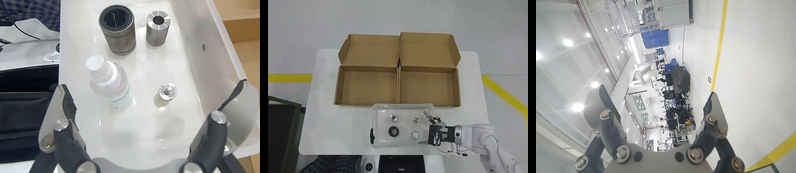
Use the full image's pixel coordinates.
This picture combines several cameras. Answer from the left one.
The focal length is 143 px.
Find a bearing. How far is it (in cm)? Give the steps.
Pixel: (117, 34)
Endpoints: (110, 5), (129, 52)
Span in the image = sqrt((129 - 110)^2 + (52 - 5)^2) = 51 px
Real span ≈ 7.8 cm
Distance from the camera = focal length * real span / span in the image = 143 * 7.8 / 51 = 21.9 cm
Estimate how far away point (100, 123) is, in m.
0.227
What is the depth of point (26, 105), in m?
0.522
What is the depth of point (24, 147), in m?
0.503
